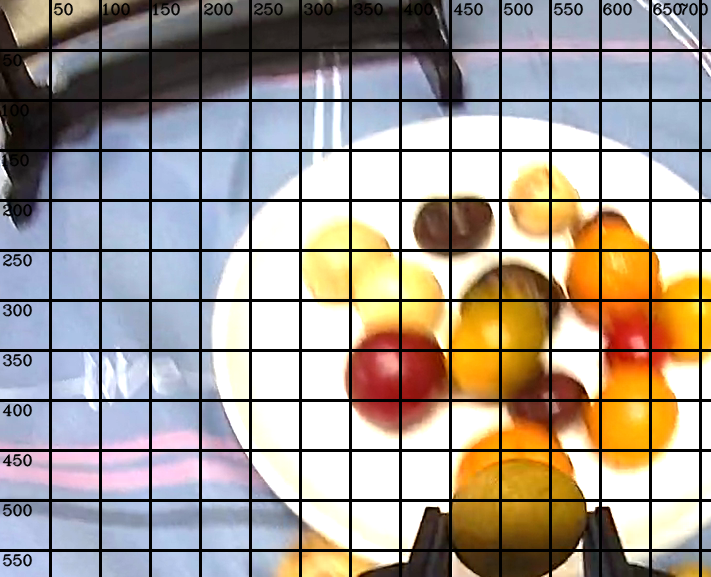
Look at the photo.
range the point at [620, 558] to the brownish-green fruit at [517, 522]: 2 centimetres
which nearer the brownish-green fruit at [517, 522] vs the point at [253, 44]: The brownish-green fruit at [517, 522]
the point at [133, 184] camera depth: 40 centimetres
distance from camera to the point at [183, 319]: 30 centimetres
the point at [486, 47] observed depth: 45 centimetres
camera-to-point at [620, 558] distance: 9 centimetres
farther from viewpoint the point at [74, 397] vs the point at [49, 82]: The point at [49, 82]
